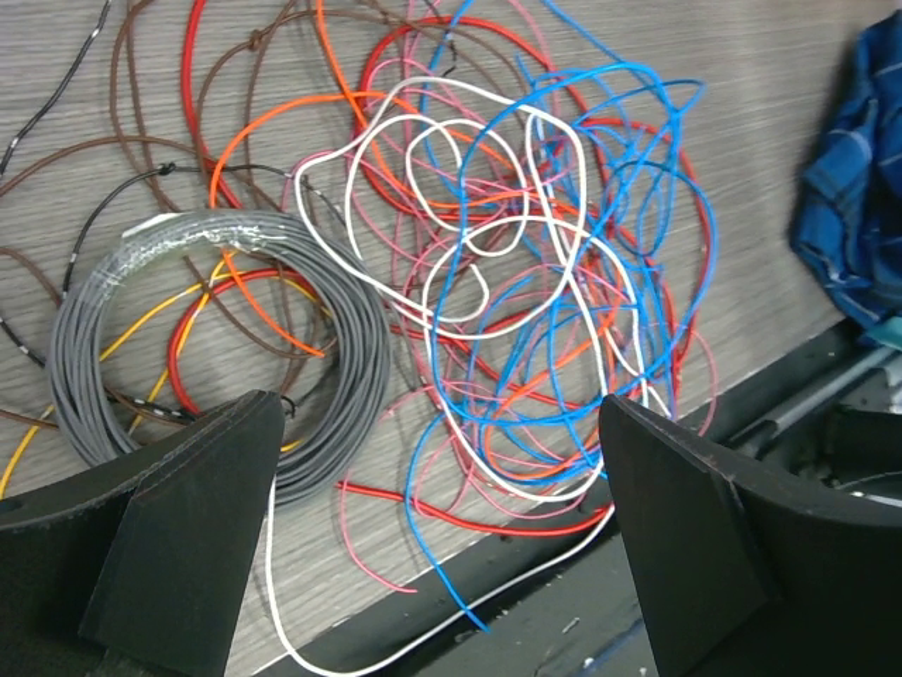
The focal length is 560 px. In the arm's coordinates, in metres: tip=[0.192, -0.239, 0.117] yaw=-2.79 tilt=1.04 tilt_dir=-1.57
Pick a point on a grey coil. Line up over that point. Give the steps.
Grey coil: pixel (307, 468)
Where the gripper would land: (331, 399)
Error right in the image: about -0.010 m
Error up in the image: about -0.026 m
Image right, in the arm's axes = (cos(yaw), sin(yaw)) = (cos(-2.79), sin(-2.79)) = (-0.939, -0.344)
Image up, in the arm's axes = (-sin(yaw), cos(yaw)) = (0.344, -0.939)
Move = error right * image right + error up * image up = -0.010 * (-0.939, -0.344) + (-0.026) * (0.344, -0.939) = (0.000, 0.028) m
Goal = tip + move = (0.192, -0.239) + (0.000, 0.028) = (0.192, -0.211) m
Length of the move = sqrt(0.000^2 + 0.028^2) = 0.028 m
Lined up already (within 0.02 m)? 0.028 >= 0.02, so no
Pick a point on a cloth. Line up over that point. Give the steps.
Cloth: pixel (847, 233)
Where the gripper would land: (331, 399)
Error right in the image: about 0.401 m
Error up in the image: about 0.119 m
Image right, in the arm's axes = (cos(yaw), sin(yaw)) = (cos(-2.79), sin(-2.79)) = (-0.939, -0.344)
Image up, in the arm's axes = (-sin(yaw), cos(yaw)) = (0.344, -0.939)
Move = error right * image right + error up * image up = 0.401 * (-0.939, -0.344) + 0.119 * (0.344, -0.939) = (-0.336, -0.250) m
Goal = tip + move = (0.192, -0.239) + (-0.336, -0.250) = (-0.144, -0.489) m
Length of the move = sqrt((-0.336)^2 + (-0.250)^2) = 0.419 m
Lined up already (within 0.02 m)? 0.419 >= 0.02, so no
